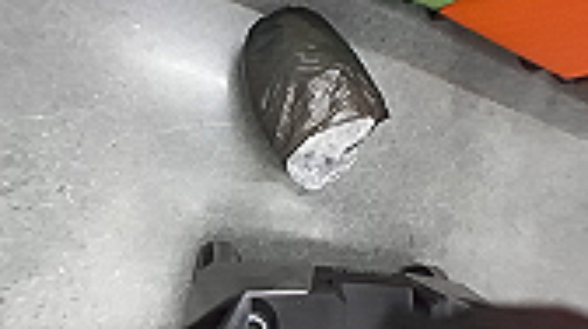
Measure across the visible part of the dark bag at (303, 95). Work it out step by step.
Actual size ≈ 23.6 cm
Edge pixels: (261, 120), (361, 63)
Size in pixels = √((361 − 261)² + (120 − 63)²) = 115 px
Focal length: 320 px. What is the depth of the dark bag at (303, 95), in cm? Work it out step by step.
Depth = focal length × actual size / size in pixels = 320 × 23.6 / 115 = 65.7 cm
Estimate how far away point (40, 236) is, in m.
0.624
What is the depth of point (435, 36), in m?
1.007
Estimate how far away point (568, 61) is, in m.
1.005
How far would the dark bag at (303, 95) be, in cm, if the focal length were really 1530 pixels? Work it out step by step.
Depth = focal length × actual size / size in pixels = 1530 × 23.6 / 115 = 314.0 cm
